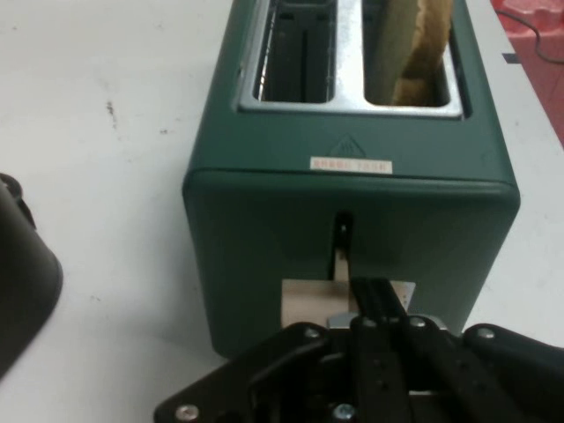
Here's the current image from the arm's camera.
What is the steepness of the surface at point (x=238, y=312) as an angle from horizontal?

approx. 89 deg

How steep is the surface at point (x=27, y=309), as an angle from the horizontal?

approx. 89 deg

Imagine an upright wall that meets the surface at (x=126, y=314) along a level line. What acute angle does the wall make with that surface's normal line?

approx. 0 deg

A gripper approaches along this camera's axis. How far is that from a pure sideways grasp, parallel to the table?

approx. 48 deg

